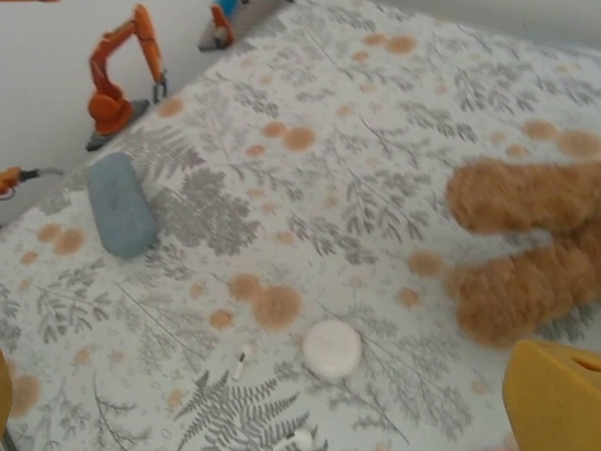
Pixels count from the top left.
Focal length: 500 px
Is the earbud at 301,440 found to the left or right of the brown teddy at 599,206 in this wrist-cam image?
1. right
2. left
2

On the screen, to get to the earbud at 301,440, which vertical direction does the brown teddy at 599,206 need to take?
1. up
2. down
2

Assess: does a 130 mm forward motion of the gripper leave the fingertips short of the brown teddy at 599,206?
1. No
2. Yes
2

